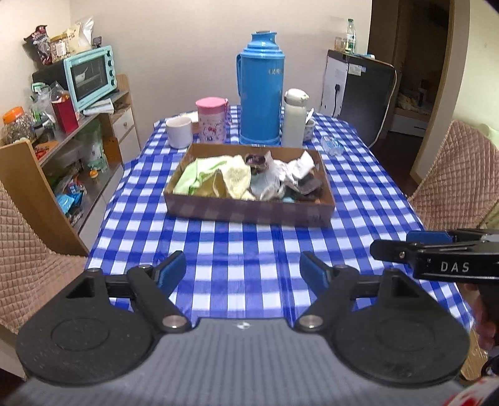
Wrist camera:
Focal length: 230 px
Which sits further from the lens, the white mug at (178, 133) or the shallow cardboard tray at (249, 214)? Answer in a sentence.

Depth comparison of the shallow cardboard tray at (249, 214) and the white mug at (178, 133): the farther is the white mug.

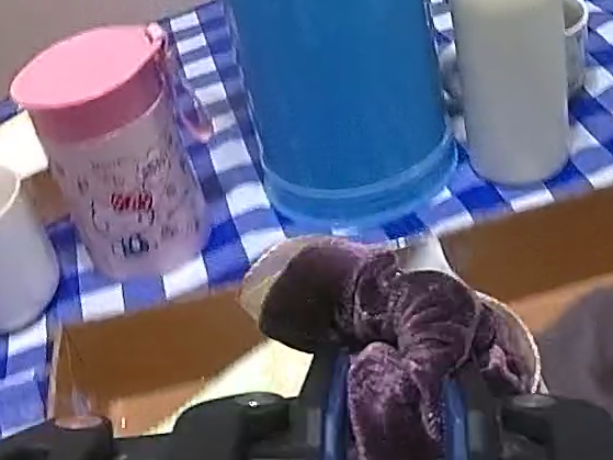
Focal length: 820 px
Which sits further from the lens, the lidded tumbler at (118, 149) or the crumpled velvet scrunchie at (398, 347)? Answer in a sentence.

Depth comparison of the crumpled velvet scrunchie at (398, 347) and the lidded tumbler at (118, 149): the farther is the lidded tumbler.

